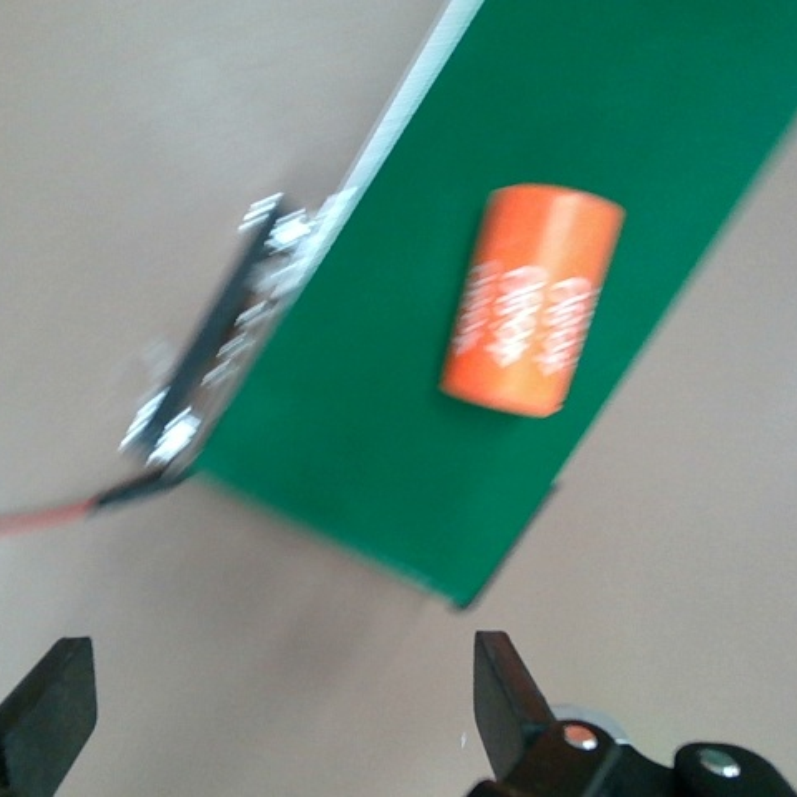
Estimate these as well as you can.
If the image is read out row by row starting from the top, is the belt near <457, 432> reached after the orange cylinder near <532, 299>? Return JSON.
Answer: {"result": "yes"}
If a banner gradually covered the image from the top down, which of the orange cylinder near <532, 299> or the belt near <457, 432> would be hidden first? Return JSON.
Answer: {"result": "the orange cylinder"}
